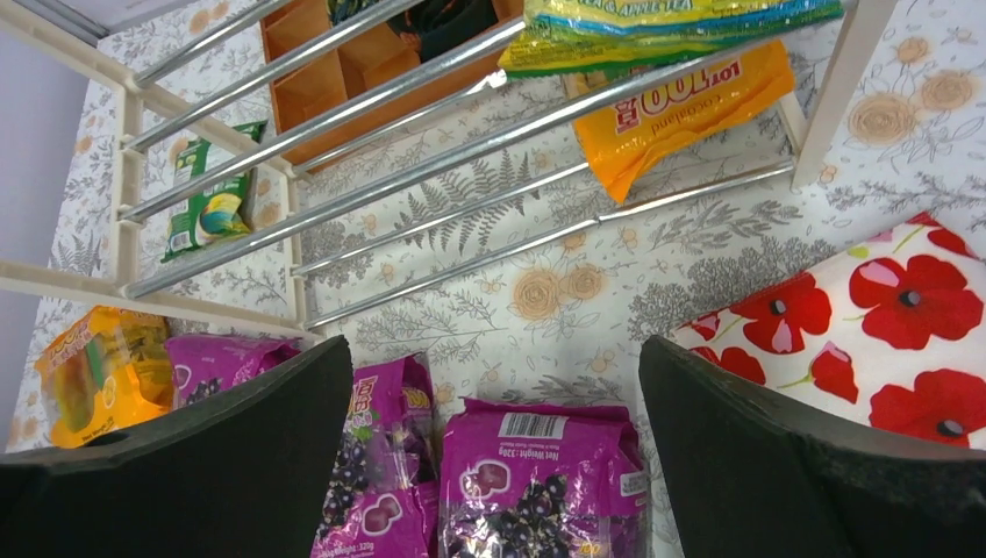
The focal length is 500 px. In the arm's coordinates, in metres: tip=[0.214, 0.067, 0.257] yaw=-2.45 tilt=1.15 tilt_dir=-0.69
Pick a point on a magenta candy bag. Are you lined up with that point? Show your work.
Magenta candy bag: pixel (545, 485)
Going straight down, the gripper lands at: (628, 381)
Gap right in the image ≈ -0.045 m
Gap up in the image ≈ -0.067 m
Image right, in the arm's axes = (cos(yaw), sin(yaw)) = (cos(-2.45), sin(-2.45)) = (-0.770, -0.638)
Image up, in the arm's axes = (-sin(yaw), cos(yaw)) = (0.638, -0.770)
Move = gap right × image right + gap up × image up = -0.045 × (-0.770, -0.638) + (-0.067) × (0.638, -0.770) = (-0.008, 0.080) m
Goal = tip + move = (0.214, 0.067) + (-0.008, 0.080) = (0.206, 0.147) m
Length of the move = √((-0.008)² + 0.080²) = 0.080 m
Lined up (within 0.02 m)? 0.080 ≥ 0.02, so no
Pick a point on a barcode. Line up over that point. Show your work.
Barcode: pixel (522, 424)
Going straight down, the gripper lands at: (628, 381)
Gap right in the image ≈ -0.065 m
Gap up in the image ≈ -0.030 m
Image right, in the arm's axes = (cos(yaw), sin(yaw)) = (cos(-2.45), sin(-2.45)) = (-0.770, -0.638)
Image up, in the arm's axes = (-sin(yaw), cos(yaw)) = (0.638, -0.770)
Move = gap right × image right + gap up × image up = -0.065 × (-0.770, -0.638) + (-0.030) × (0.638, -0.770) = (0.031, 0.065) m
Goal = tip + move = (0.214, 0.067) + (0.031, 0.065) = (0.245, 0.132) m
Length of the move = √(0.031² + 0.065²) = 0.072 m
Lined up already (within 0.02 m)? 0.072 ≥ 0.02, so no
